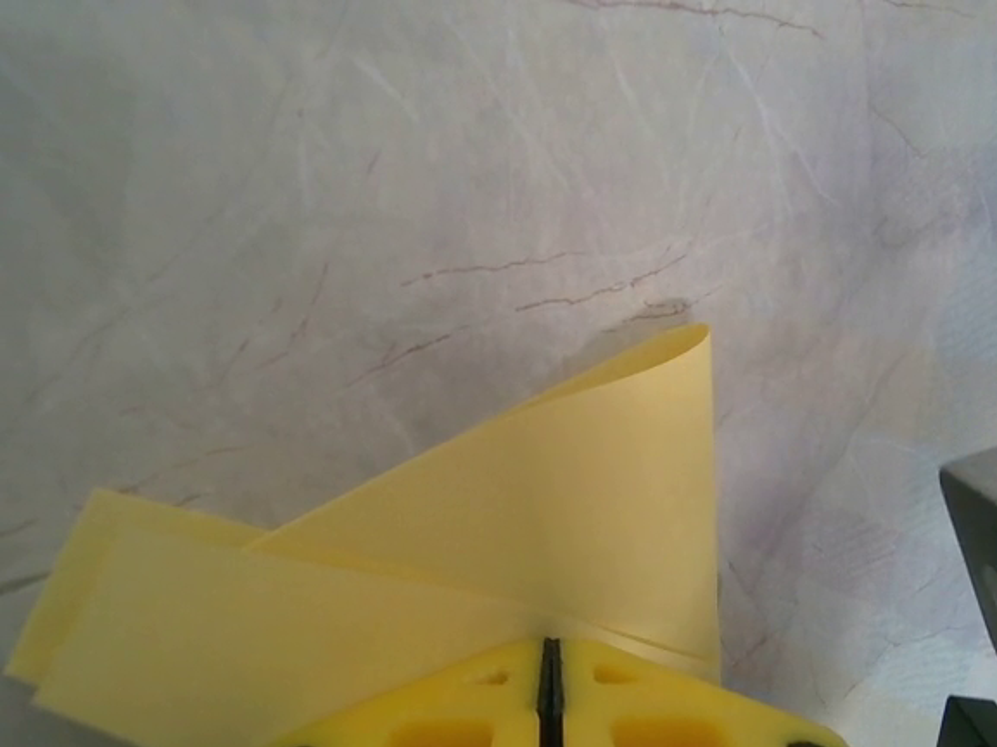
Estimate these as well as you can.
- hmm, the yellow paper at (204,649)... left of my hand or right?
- left
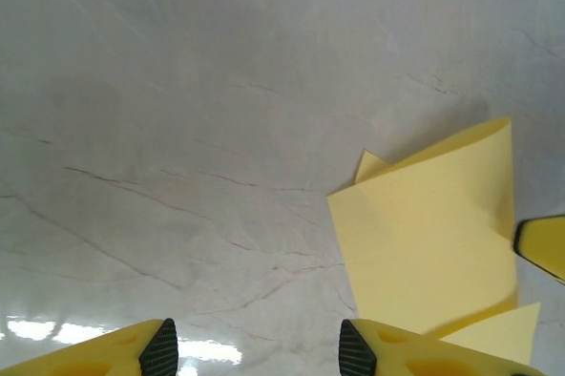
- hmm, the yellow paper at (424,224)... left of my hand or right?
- right
